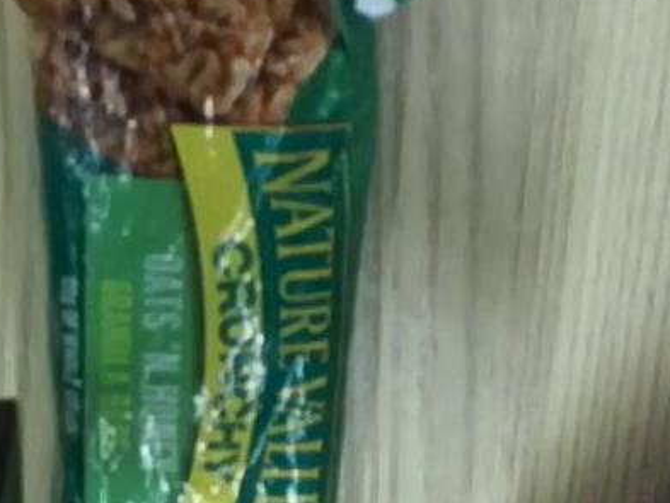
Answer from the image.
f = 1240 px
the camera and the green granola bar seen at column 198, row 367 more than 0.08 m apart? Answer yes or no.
Yes.
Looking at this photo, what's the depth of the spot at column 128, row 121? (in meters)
0.16 m.
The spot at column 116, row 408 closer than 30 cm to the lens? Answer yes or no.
Yes.
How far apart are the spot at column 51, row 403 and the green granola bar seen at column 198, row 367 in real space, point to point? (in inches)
1 in.
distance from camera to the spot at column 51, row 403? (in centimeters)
17 cm.
